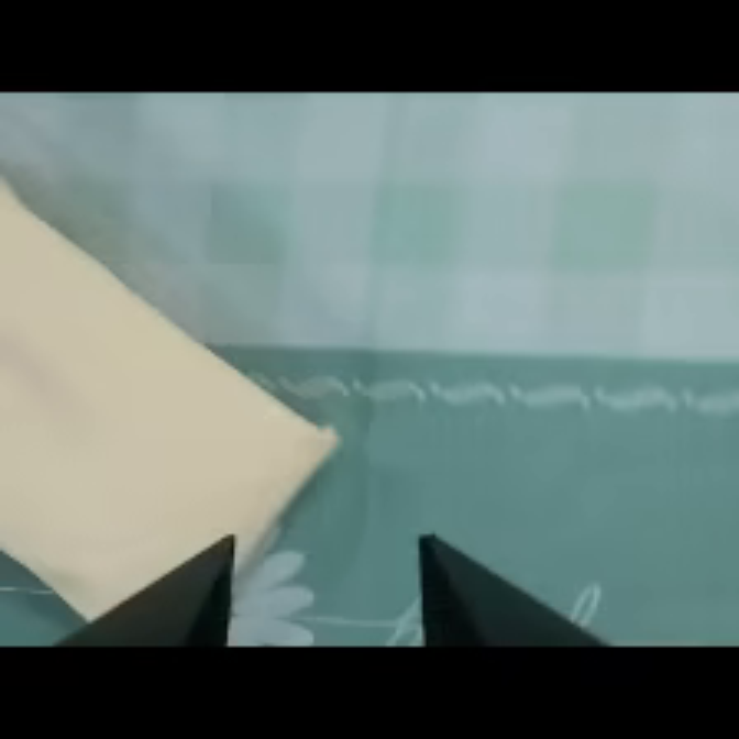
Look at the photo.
How much distance separates the camera from point (394,555)? Roughly is fine. Spell it out.
Answer: Thirty-six centimetres
please estimate depth for point (496,202)
Roughly is fine. Spell it out.
Answer: Thirty-three centimetres
dist point (427,169) to point (460,480)? Roughly is fine. Spell it out.
Answer: Fourteen centimetres
camera to point (460,480) distance pls
Roughly is fine. Spell it out.
Answer: Thirty-five centimetres
Can you tell how far point (334,348) is from the camera? Roughly is fine. Spell it out.
Answer: Thirty-five centimetres
I'm checking: point (697,229) further than 52 centimetres from the camera? Write 1 for yes and 0 for no.
Answer: 0
